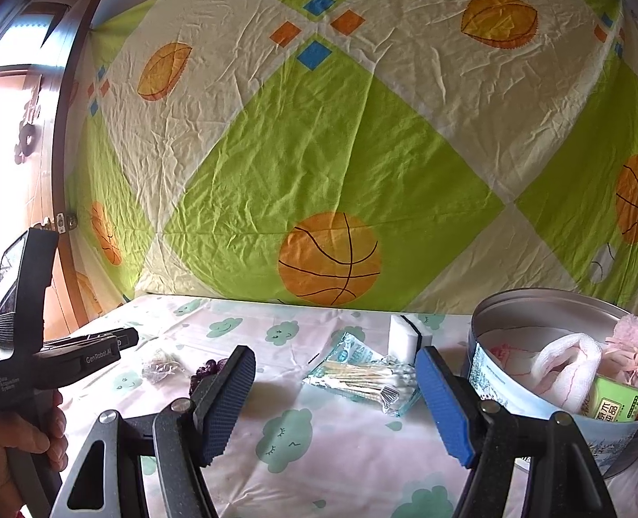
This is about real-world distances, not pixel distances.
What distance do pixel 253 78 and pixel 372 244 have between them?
0.977 ft

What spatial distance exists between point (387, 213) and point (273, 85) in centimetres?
23.9

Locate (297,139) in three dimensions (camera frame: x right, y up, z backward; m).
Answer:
(-0.029, 0.158, -0.336)

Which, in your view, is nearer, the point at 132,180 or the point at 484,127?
the point at 484,127

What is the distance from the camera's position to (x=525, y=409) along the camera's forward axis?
0.400 ft

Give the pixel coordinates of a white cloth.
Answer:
(564,372)

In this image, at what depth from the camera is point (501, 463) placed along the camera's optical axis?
4.1 cm

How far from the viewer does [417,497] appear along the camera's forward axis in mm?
121

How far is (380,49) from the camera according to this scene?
27.6 centimetres

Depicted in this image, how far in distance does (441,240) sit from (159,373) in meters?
0.40

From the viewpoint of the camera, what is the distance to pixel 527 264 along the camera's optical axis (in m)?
0.32

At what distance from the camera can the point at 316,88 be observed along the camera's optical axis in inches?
12.29

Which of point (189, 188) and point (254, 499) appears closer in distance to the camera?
point (254, 499)

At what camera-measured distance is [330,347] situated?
1.067 ft

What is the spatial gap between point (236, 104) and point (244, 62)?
7.3 centimetres

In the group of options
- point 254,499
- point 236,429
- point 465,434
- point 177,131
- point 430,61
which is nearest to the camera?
point 465,434

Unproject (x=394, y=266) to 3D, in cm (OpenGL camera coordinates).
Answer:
(10.5, -1.0, -37.0)

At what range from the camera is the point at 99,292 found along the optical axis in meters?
0.63
